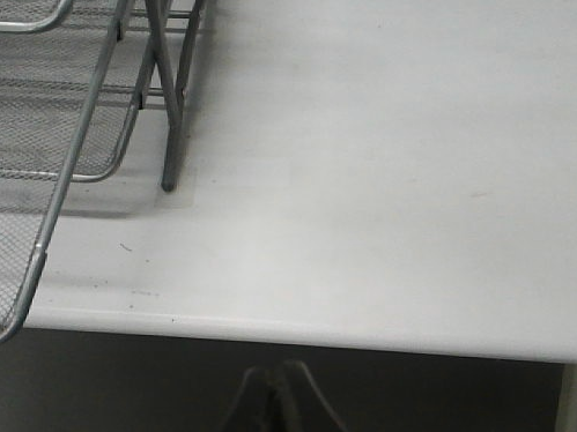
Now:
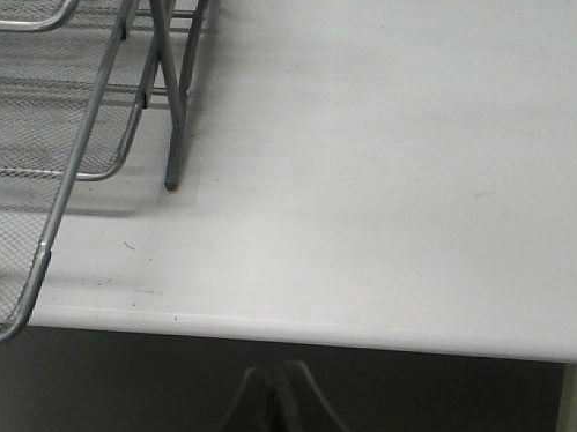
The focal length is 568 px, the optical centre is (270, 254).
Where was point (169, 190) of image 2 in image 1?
[166, 190]
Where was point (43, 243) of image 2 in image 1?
[38, 244]
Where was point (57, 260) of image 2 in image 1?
[52, 262]
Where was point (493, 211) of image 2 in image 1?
[491, 211]
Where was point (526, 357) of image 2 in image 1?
[525, 357]
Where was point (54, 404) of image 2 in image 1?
[53, 406]
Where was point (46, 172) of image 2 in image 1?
[42, 173]
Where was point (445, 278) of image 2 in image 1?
[443, 279]
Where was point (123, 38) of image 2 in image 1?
[118, 39]
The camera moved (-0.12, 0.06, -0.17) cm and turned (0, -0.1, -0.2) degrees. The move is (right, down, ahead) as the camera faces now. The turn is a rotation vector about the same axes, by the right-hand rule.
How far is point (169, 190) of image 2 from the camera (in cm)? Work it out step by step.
Same point in image 1: (166, 190)
Lens distortion: small
Corrected for the turn = (166, 190) rotated by (0, 0.1, 0.2) degrees = (167, 190)
Disparity in x = 167 - 169 = -2 px, too small to triangulate
Depth by eye ≈ 45.6 cm
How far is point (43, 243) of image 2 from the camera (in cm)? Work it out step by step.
Same point in image 1: (38, 244)
Lens distortion: small
Corrected for the turn = (38, 244) rotated by (0, 0.1, 0.2) degrees = (39, 243)
Disparity in x = 39 - 43 = -4 px, too small to triangulate
Depth by eye ≈ 29.5 cm
